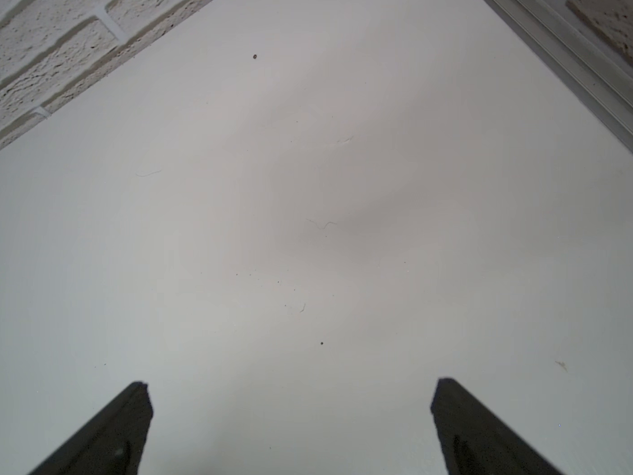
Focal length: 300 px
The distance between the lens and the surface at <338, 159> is 291mm.
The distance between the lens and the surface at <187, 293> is 294mm.
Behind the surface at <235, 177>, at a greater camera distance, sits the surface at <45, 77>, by 66mm.
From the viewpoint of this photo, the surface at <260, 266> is 281mm away.
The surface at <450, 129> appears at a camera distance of 272mm.
